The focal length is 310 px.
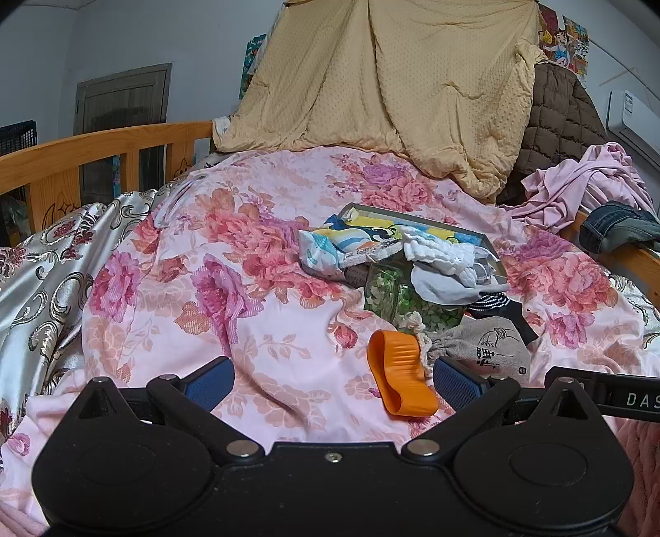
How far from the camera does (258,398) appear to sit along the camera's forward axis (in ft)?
0.816

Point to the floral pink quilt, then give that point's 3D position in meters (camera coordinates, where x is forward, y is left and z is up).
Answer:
(206, 289), at (0.325, 0.142, -0.006)

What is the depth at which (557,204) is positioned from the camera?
25.84 inches

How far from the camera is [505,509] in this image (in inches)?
1.44

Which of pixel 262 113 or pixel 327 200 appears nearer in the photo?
pixel 327 200

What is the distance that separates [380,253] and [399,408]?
0.709 ft

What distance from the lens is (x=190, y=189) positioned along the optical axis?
481 millimetres

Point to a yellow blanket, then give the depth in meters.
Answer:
(392, 83), 1.025 meters

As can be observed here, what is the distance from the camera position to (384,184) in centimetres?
89.2

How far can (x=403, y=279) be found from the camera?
380 millimetres

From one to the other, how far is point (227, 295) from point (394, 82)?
1138 mm

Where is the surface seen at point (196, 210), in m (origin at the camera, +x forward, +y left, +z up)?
(0.437, 0.213, 0.116)

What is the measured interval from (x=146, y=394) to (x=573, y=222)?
3.004 feet

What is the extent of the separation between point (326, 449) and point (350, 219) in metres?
0.676

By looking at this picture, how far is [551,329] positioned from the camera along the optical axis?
38.9cm

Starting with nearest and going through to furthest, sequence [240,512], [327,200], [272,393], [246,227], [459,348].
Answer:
[240,512] < [272,393] < [459,348] < [246,227] < [327,200]

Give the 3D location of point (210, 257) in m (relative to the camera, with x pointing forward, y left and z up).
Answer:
(0.343, 0.145, 0.031)

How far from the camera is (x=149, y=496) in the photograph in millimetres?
39

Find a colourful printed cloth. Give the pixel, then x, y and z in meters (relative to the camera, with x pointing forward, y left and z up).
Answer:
(330, 248), at (0.418, 0.005, 0.049)

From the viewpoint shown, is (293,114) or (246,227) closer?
(246,227)
